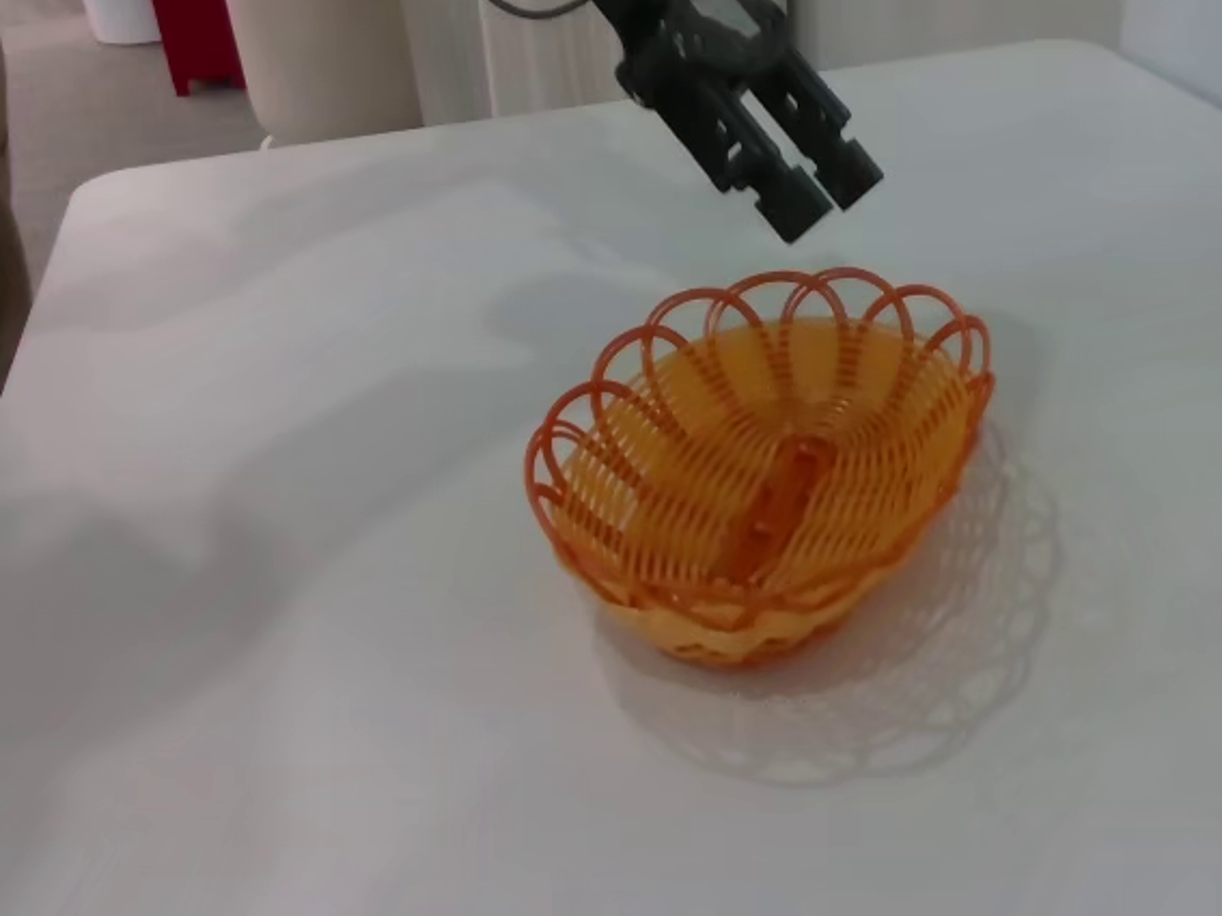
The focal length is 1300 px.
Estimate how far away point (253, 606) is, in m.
0.374
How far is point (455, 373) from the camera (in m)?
0.483
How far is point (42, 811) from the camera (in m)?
0.314
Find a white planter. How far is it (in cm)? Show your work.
Pixel: (324, 11)
Endpoints: (236, 43), (399, 14)
Size in the image = √((399 - 236)² + (43 - 14)²) = 166 px
Actual size ≈ 22.5 cm
Depth = focal length · actual size / size in the image = 1300 · 22.5 / 166 = 176.2 cm
